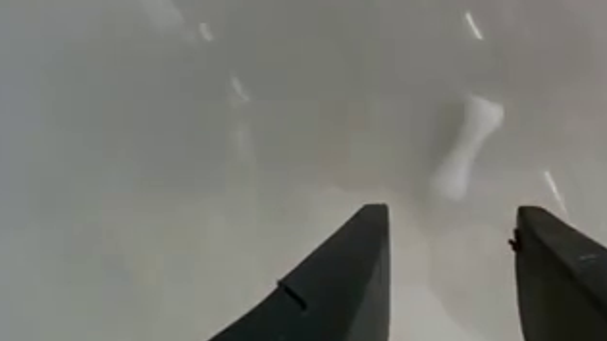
point [390, 110] depth (cm): 15
greater camera distance (point [351, 262], point [592, 37]): point [592, 37]
estimated depth of point [126, 185] (cm): 15
estimated depth of point [33, 212] (cm): 16
